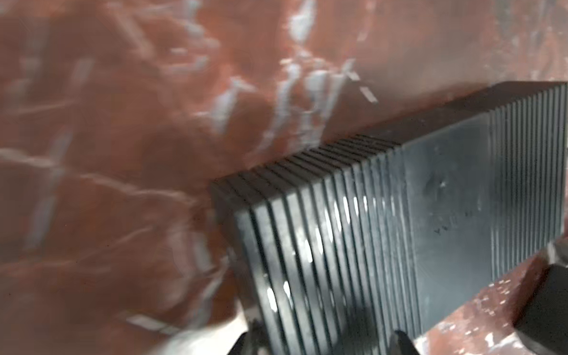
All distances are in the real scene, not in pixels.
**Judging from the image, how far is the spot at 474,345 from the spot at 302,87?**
About 16.6 cm.

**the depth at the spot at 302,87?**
The spot at 302,87 sits about 10.2 cm away.

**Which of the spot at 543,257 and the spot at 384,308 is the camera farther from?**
That would be the spot at 543,257.

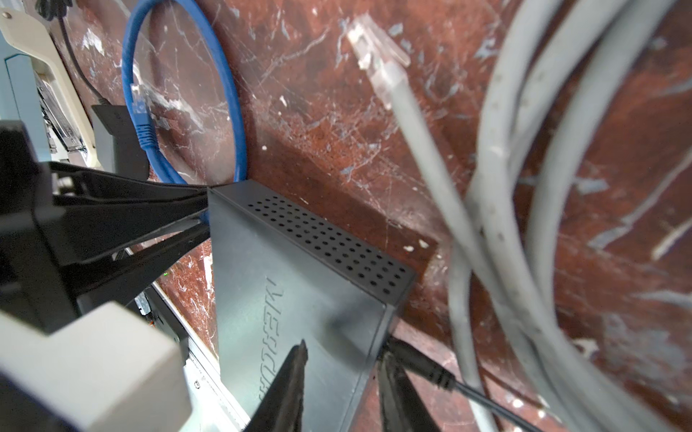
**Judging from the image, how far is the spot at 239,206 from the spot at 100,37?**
About 22.0 cm.

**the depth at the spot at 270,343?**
The spot at 270,343 sits about 12.7 cm away.

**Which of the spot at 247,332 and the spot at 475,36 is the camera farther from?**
That would be the spot at 247,332.

